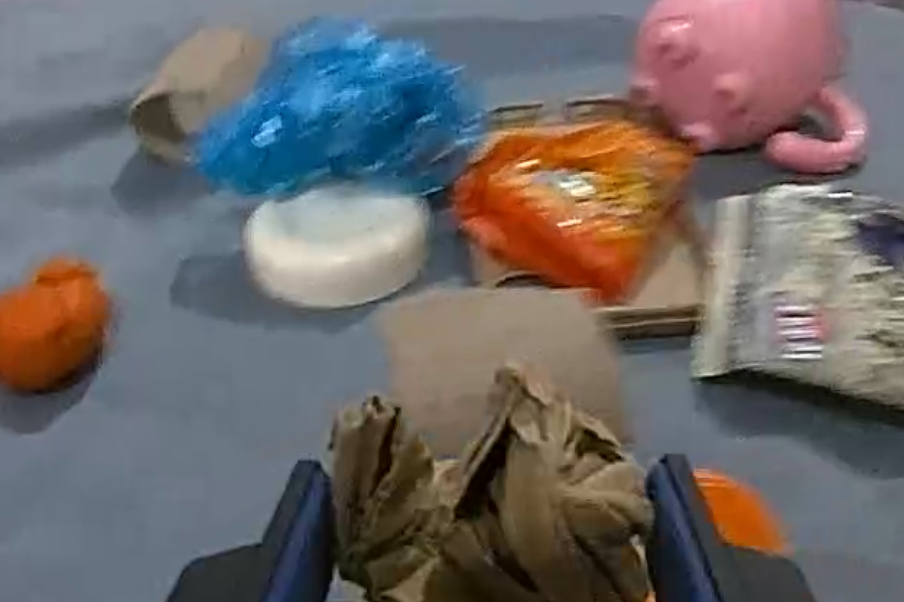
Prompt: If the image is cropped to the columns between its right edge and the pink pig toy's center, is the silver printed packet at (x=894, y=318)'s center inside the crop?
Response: yes

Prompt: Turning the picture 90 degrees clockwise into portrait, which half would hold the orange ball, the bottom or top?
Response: top

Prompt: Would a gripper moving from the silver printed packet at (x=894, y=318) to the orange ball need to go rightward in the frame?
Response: no

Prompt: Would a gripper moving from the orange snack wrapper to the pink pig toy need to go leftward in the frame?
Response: no

